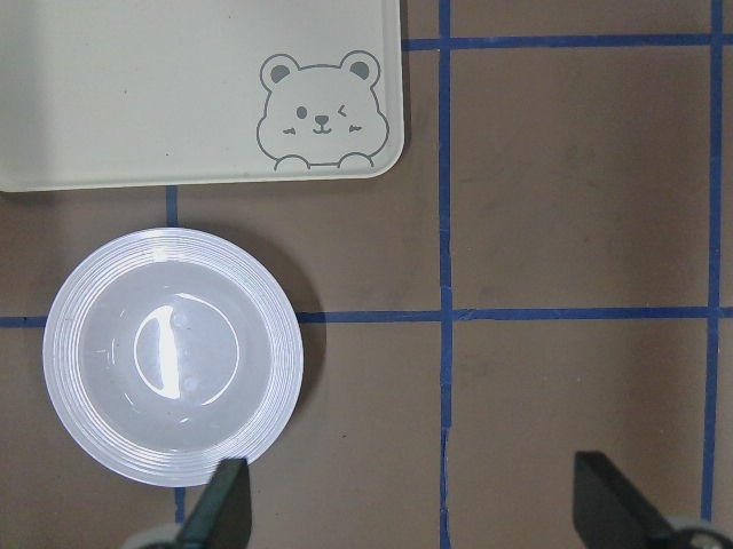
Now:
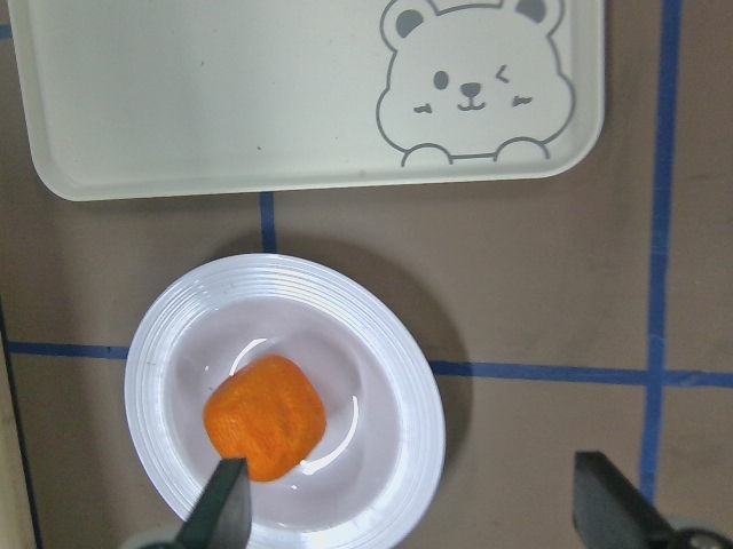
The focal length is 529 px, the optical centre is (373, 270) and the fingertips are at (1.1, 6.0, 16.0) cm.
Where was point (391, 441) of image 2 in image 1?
[264, 371]
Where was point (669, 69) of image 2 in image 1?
[445, 112]
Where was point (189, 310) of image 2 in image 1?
[104, 274]
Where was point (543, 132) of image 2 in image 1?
[369, 149]
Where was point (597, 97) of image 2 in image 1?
[402, 127]
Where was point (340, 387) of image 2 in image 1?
[226, 336]
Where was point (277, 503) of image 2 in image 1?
[175, 434]
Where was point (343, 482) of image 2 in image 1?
[226, 409]
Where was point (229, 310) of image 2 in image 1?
[138, 274]
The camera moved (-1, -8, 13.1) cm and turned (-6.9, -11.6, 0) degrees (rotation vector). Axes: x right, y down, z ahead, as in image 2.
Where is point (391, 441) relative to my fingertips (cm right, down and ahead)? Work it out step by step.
Match in image 1: (264, 371)
Lens distortion: small
Without the rotation = (264, 371) rotated by (6.9, 11.6, 0) degrees = (374, 305)
Parallax in y = 305 - 441 = -136 px
Pixels from centre = 305 - 270 = 35 px
Depth = (focal length * move down - pixels from centre * move ahead) / parallax = (529 * (-8) - 35 * 13.1) / (-136) = (-4232 - 458.5) / (-136) = -4690.5 / (-136) = 34.5 cm
Right of the camera = (x - centre x) * depth / focal length = (391 - 373) * 34.5 / 529 = 1.2 cm
Down from the camera = (y - centre y) * depth / focal length = (441 - 270) * 34.5 / 529 = 11.2 cm
From the fingertips = (right, down, depth) - fingertips = (1.2, 11.2, 34.5) - (1.1, 6.0, 16.0) = (0.1, 5.2, 18.5) cm
Between the fingers? no
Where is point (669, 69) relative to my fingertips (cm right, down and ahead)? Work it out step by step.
Match in image 1: (445, 112)
Lens distortion: small
Without the rotation = (445, 112) rotated by (6.9, 11.6, 0) degrees = (565, 29)
Parallax in x = 565 - 669 = -104 px
Pixels from centre = 565 - 373 = 192 px
Depth = (focal length * move right - pixels from centre * move ahead) / parallax = (529 * (-1) - 192 * 13.1) / (-104) = (-529 - 2515.2) / (-104) = -3044.2 / (-104) = 29.3 cm
Right of the camera = (x - centre x) * depth / focal length = (669 - 373) * 29.3 / 529 = 16.4 cm
Down from the camera = (y - centre y) * depth / focal length = (69 - 270) * 29.3 / 529 = -11.1 cm
From the fingertips = (right, down, depth) - fingertips = (16.4, -11.1, 29.3) - (1.1, 6.0, 16.0) = (15.3, -17.1, 13.3) cm
Between the fingers? no
